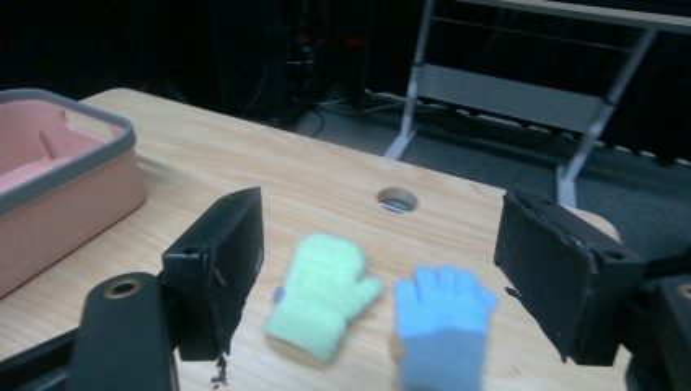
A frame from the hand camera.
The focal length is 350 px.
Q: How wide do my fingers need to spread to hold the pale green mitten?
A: 2.8 in
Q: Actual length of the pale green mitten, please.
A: 4.0 in
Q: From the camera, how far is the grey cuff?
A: 10.1 in
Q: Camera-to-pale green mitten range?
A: 11.5 in
